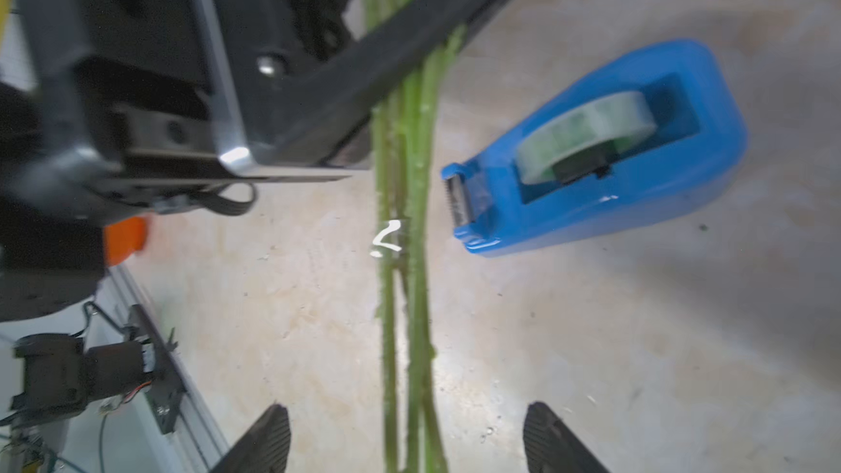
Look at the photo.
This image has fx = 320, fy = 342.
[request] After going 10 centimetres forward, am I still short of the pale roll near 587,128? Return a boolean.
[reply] false
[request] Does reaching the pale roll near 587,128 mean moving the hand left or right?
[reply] right
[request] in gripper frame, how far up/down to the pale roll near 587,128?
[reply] up by 6.3 centimetres
